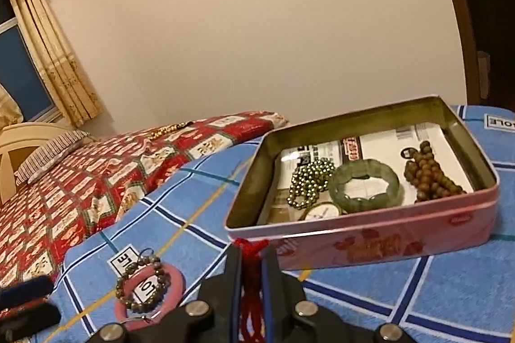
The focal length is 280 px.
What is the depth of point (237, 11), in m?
1.260
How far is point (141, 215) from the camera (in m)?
0.348
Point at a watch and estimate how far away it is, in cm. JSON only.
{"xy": [332, 208], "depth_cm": 21.8}
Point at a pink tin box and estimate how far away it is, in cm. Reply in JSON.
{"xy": [454, 222], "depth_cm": 13.2}
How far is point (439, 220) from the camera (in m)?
0.135
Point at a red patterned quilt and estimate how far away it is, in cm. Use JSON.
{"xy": [34, 253], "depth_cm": 41.7}
